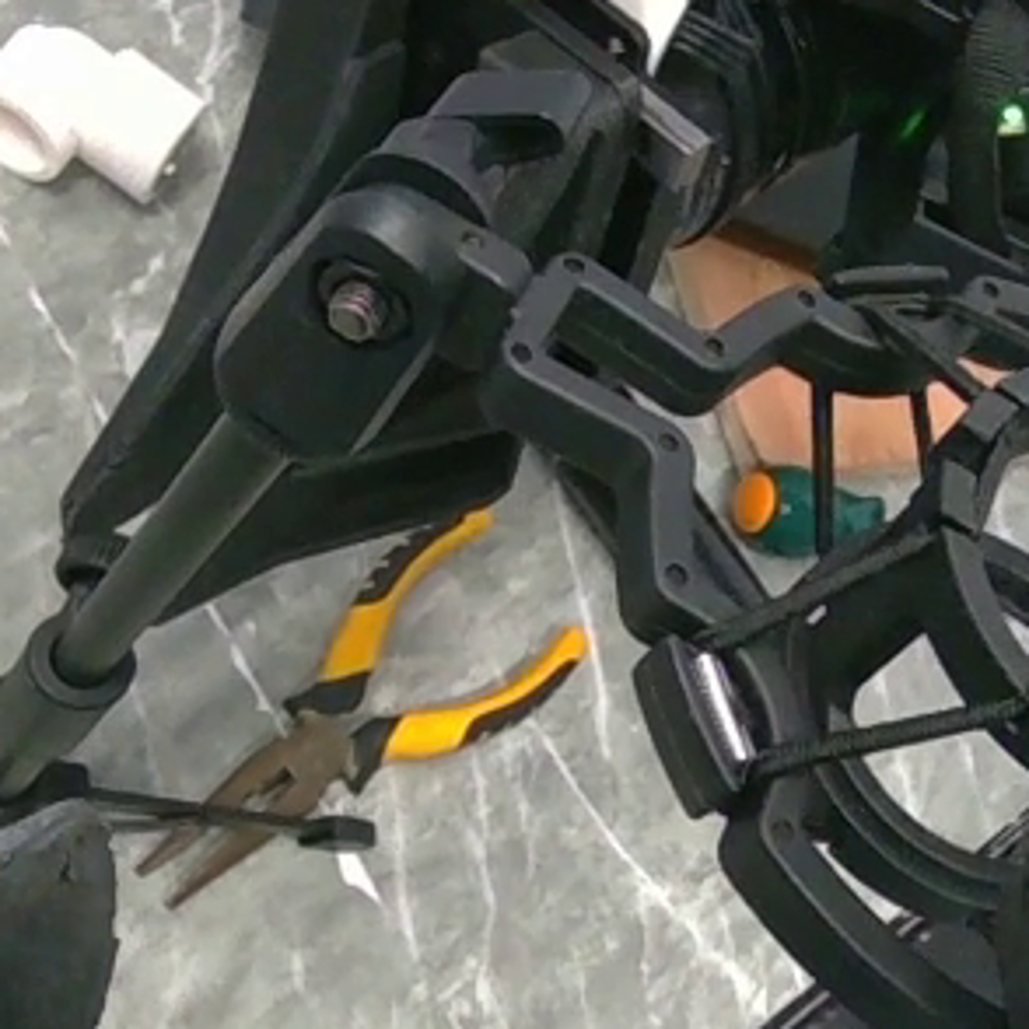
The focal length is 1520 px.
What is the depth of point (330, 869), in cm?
44.8
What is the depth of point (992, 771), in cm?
59.8
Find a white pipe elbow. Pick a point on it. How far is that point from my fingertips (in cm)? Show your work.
Where the fingertips would meet: at (553, 842), depth ~ 14.9 cm
White pipe elbow: at (68, 96), depth ~ 44.9 cm
Ahead = object depth - fingertip depth = 44.9 - 14.9 = 30.0 cm
Right of the fingertips ~ -15.7 cm
Down from the fingertips ~ -18.7 cm
Distance = sqrt(ahead**2 + right**2 + down**2) = sqrt(30.0**2 + (-15.7)**2 + (-18.7)**2) = 38.7 cm
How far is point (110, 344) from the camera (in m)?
0.463
